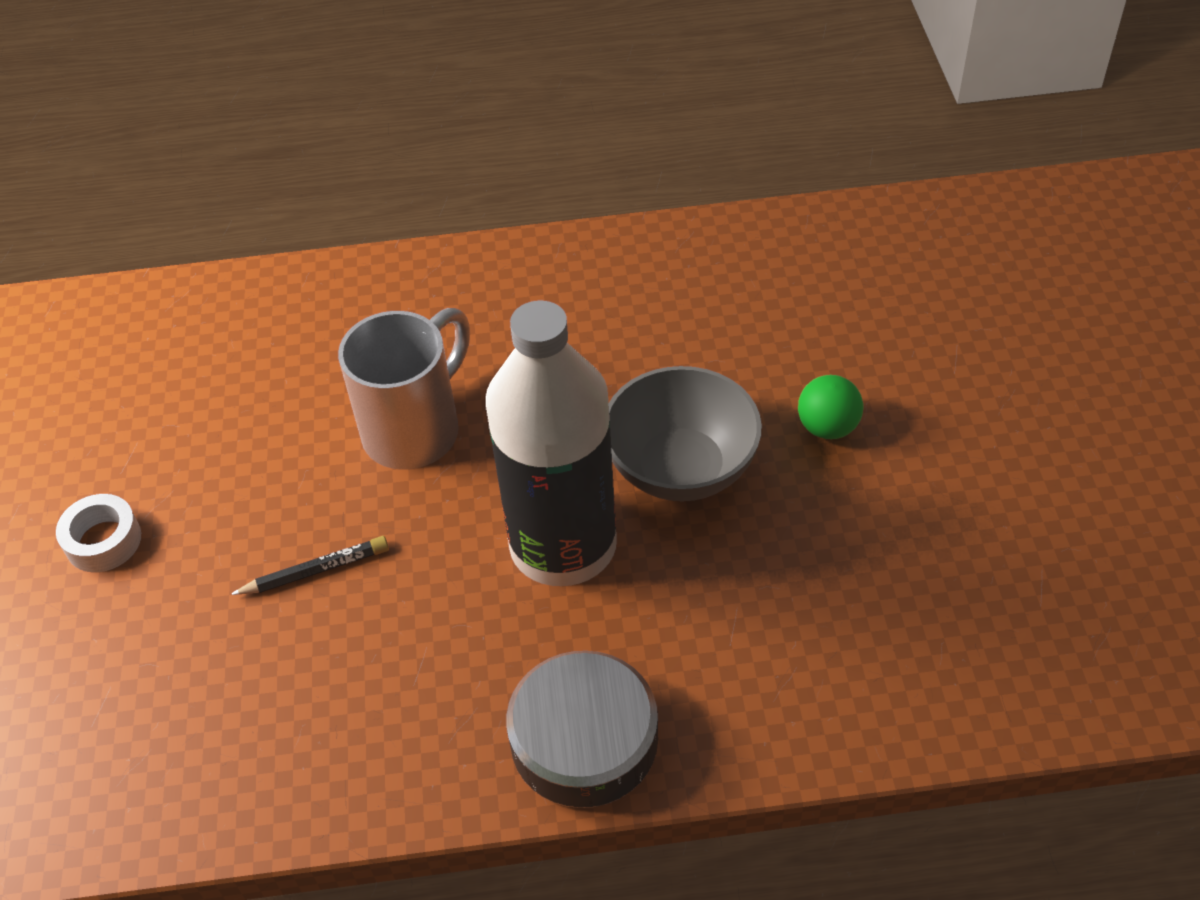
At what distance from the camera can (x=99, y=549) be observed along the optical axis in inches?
35.43

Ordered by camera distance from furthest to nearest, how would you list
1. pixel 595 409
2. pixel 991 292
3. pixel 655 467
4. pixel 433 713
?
pixel 991 292, pixel 655 467, pixel 433 713, pixel 595 409

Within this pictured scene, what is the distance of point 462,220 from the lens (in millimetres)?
2091

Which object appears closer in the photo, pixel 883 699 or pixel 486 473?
pixel 883 699

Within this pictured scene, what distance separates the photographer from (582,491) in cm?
82.1

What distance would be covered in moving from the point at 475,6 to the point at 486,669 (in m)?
1.810

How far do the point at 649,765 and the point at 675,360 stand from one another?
31.6 centimetres

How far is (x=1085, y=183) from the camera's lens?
110.1cm

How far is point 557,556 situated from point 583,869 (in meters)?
0.706

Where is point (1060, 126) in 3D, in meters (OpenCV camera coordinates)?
(0.700, -0.492, 2.165)

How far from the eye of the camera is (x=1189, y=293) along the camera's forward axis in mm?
1023

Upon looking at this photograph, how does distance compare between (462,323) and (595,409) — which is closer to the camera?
(595,409)

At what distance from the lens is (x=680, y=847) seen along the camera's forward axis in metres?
1.477

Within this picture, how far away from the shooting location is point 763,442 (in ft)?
3.133

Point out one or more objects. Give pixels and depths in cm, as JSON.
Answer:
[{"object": "bottle", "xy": [552, 452], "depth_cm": 78.6}, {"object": "mug", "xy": [412, 406], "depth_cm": 90.7}]

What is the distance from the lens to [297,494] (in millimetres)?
945

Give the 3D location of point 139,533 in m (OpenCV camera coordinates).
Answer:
(-0.299, 0.054, 0.926)

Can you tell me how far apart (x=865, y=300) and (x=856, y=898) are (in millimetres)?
693
